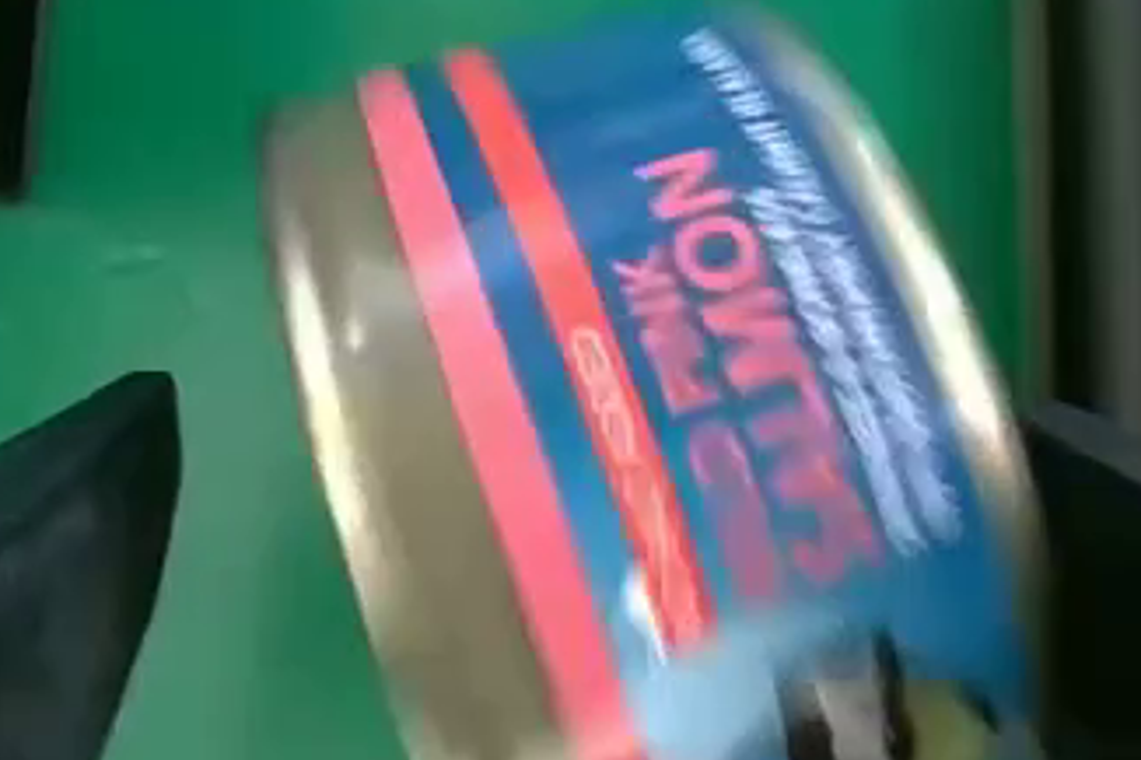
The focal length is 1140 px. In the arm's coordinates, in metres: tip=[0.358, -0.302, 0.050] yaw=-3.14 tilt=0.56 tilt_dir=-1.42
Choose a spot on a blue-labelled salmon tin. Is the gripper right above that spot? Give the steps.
Blue-labelled salmon tin: at (656, 488)
Spot straight below the gripper: (587, 441)
Error right in the picture ≈ 0.005 m
Error up in the picture ≈ -0.004 m
Picture right, in the arm's axes = (cos(yaw), sin(yaw)) = (cos(-3.14), sin(-3.14)) = (-1.000, -0.002)
Picture up, in the arm's axes = (-sin(yaw), cos(yaw)) = (0.002, -1.000)
Move = error right * picture right + error up * picture up = 0.005 * (-1.000, -0.002) + (-0.004) * (0.002, -1.000) = (-0.005, 0.004) m
Target = tip + move = (0.358, -0.302) + (-0.005, 0.004) = (0.353, -0.298) m
Distance to move = sqrt((-0.005)^2 + 0.004^2) = 0.006 m
Lined up (within 0.02 m)? 0.006 < 0.02, so yes
